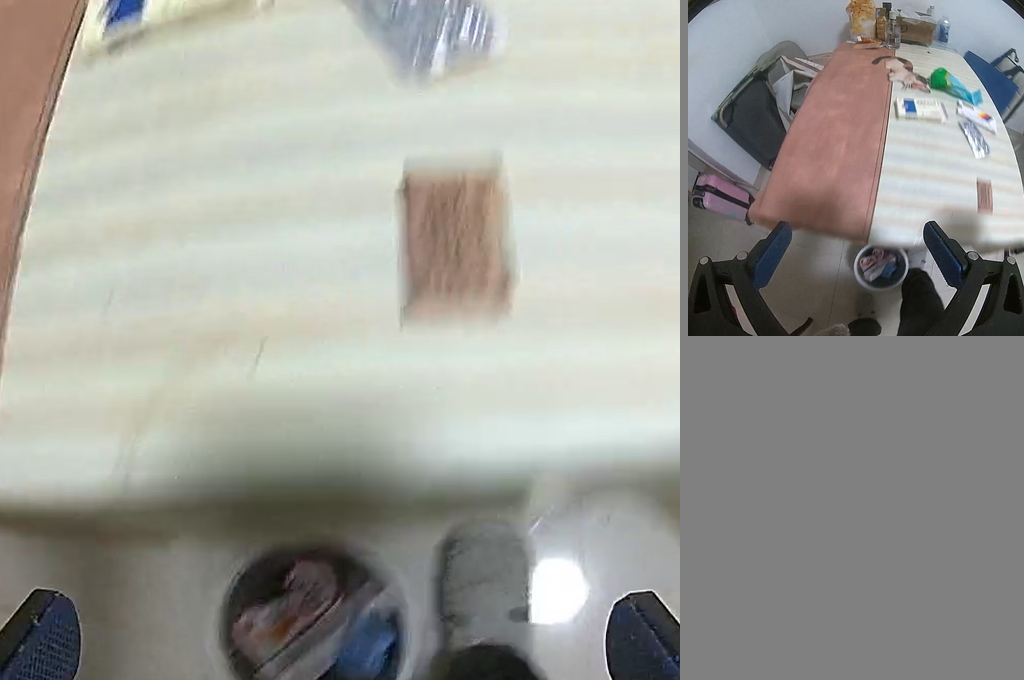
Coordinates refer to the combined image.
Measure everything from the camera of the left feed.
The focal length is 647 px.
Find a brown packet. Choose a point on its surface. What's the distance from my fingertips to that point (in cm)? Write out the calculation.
Where the fingertips would meet: at (346, 592), depth ≈ 12.9 cm
Brown packet: at (453, 237), depth ≈ 29.4 cm
Ahead = object depth - fingertip depth = 29.4 - 12.9 = 16.5 cm
Right of the fingertips ≈ 5.3 cm
Down from the fingertips ≈ -12.1 cm
Distance = √(ahead² + right² + down²) = √(16.5² + 5.3² + (-12.1)²) = 21.1 cm
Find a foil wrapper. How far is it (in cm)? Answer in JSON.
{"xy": [419, 8], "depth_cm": 33.0}
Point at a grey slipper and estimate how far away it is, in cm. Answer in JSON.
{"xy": [485, 566], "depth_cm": 90.8}
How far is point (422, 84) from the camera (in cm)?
31.8
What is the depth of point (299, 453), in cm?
28.6
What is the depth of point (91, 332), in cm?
32.5
